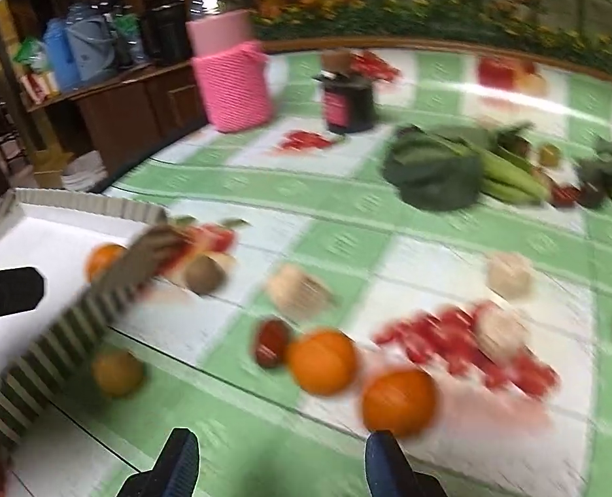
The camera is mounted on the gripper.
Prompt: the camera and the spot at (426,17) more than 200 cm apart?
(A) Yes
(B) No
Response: (B)

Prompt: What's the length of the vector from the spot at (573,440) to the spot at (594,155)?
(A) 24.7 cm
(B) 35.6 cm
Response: (B)

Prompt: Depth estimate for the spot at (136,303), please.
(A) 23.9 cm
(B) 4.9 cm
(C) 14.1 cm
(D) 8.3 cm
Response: (A)

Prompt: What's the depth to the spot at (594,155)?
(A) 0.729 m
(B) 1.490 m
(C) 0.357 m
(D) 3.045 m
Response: (C)

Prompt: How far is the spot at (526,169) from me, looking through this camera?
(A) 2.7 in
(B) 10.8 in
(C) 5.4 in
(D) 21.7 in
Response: (B)

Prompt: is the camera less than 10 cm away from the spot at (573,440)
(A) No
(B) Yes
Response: (A)

